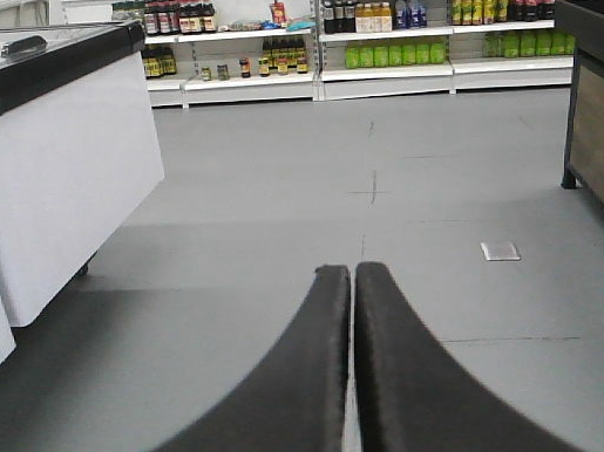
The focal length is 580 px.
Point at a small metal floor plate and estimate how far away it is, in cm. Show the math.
Position in the image: (501, 250)
Edge pixels: (482, 251), (517, 251)
Span in pixels = 517 - 482 = 35 px
Actual span: about 11.6 cm
Distance from the camera = focal length * actual span / span in pixels = 580 * 11.6 / 35 = 192.2 cm
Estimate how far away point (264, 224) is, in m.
2.288
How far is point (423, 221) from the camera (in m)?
2.209
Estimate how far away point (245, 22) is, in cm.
405.3
